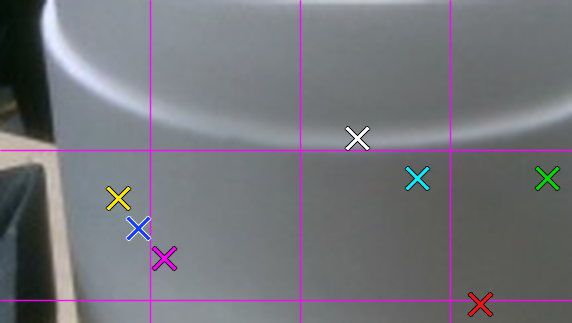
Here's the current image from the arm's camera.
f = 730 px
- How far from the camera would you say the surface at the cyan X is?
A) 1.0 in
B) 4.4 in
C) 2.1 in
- C) 2.1 in
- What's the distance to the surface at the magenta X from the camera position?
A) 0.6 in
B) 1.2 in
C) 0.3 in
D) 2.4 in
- D) 2.4 in
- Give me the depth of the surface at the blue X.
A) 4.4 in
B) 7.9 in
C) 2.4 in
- C) 2.4 in
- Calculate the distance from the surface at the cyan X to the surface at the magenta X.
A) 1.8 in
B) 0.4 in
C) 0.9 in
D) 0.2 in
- C) 0.9 in
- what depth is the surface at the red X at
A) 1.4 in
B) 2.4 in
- B) 2.4 in
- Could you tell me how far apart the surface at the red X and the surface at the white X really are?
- 0.8 in
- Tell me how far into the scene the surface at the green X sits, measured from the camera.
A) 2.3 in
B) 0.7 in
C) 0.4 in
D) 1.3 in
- A) 2.3 in
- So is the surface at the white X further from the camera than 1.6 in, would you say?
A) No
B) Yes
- B) Yes
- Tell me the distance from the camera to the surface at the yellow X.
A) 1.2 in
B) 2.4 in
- B) 2.4 in
